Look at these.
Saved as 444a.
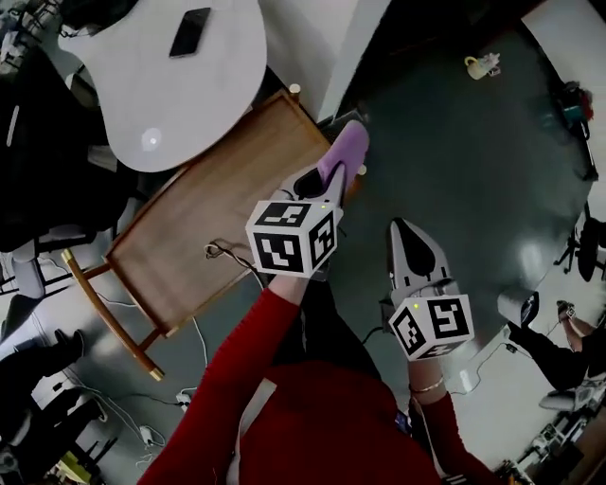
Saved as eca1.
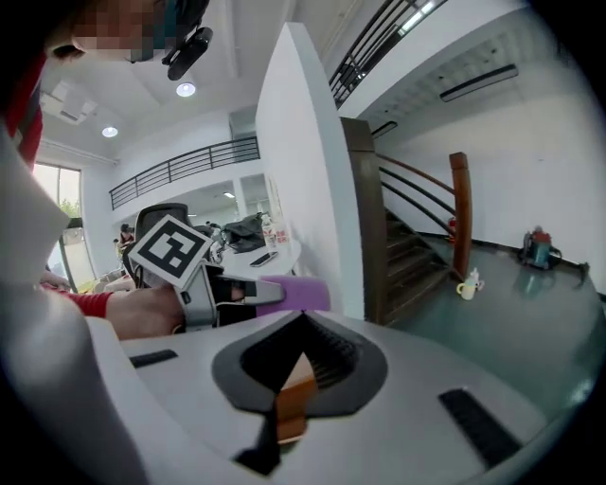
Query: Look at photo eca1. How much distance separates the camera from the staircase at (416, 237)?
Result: 1.36 meters
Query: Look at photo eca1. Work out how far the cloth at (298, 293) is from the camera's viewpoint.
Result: 0.22 meters
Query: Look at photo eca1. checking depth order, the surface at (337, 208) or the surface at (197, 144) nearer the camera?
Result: the surface at (337, 208)
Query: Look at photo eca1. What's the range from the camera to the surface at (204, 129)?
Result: 3.10 meters
